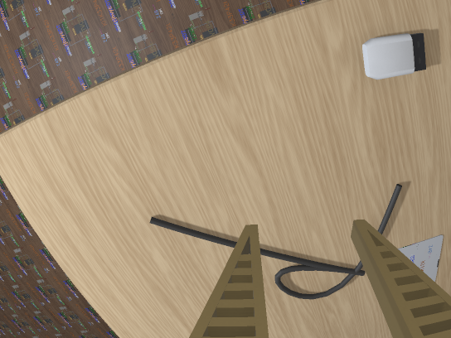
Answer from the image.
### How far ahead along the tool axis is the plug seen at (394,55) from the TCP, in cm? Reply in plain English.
To be level with the plug seen at (394,55), the gripper must still advance 10.2 centimetres.

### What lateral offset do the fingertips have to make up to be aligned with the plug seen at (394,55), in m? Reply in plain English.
In the left-right direction, the plug seen at (394,55) is displaced from the claw by 0.077 metres right.

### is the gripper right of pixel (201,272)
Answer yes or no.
yes

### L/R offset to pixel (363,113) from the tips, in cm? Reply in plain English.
Measured left/right from the fingertips, pixel (363,113) sits 6.2 centimetres right.

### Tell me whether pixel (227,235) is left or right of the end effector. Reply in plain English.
The side of the gripper that pixel (227,235) is on is the left.

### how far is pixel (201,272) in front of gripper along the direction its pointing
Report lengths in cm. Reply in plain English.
Depth-wise, along the approach, pixel (201,272) lies in front of the fingers by 10.5 centimetres.

